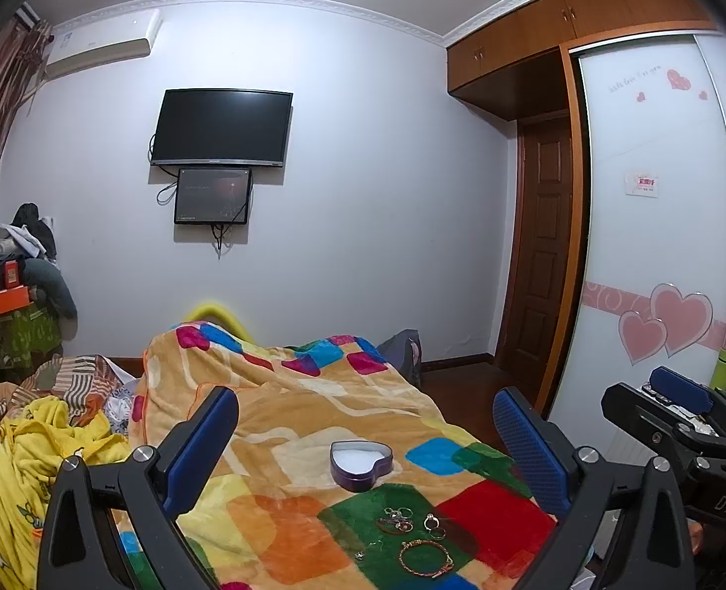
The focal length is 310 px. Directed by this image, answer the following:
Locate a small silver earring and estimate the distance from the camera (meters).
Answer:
[358,555], 0.252 meters

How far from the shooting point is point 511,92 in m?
1.52

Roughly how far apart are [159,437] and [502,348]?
233.7 cm

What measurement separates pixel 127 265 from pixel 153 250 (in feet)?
0.60

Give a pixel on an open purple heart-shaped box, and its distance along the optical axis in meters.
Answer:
(361, 464), 0.401 meters

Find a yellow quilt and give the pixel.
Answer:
(33, 459)

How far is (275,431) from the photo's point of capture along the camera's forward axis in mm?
491

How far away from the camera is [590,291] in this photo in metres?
1.02

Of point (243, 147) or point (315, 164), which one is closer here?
point (243, 147)

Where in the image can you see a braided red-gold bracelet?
[425,559]

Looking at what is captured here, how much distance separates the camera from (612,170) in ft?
2.83

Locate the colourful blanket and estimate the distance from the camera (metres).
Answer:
(296, 534), 0.258 metres

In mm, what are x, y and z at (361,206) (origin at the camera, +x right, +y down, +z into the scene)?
(-12, -516, 1728)

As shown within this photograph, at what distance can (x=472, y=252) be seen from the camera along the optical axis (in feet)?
6.91

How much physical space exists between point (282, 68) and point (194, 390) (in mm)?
1716

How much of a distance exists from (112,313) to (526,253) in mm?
2743

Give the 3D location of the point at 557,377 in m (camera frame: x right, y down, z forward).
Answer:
(0.879, 0.365, 1.137)

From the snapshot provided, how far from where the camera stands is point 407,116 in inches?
67.44

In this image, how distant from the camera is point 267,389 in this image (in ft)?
2.12

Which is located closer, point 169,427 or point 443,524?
point 443,524

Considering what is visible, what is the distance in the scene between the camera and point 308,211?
1623 millimetres

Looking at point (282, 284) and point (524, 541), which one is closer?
point (524, 541)
